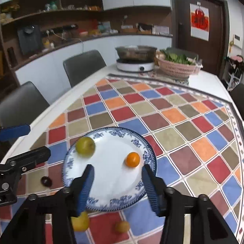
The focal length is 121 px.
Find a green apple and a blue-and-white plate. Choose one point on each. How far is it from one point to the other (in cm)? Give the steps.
Green apple: pixel (85, 146), depth ≈ 26.3 cm
Blue-and-white plate: pixel (116, 130), depth ≈ 32.6 cm
Difference in the image plane ≈ 7.8 cm
Depth difference = 32.6 - 26.3 = 6.3 cm
Total distance = √(difference in the image plane² + depth difference²) = √(7.8² + 6.3²) = 10.0 cm
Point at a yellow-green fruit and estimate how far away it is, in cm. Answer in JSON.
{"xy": [80, 222], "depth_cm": 15.6}
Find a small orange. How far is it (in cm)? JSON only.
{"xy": [132, 159], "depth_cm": 24.8}
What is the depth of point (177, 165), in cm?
25.2
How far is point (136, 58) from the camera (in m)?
0.576
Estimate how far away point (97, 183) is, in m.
0.241
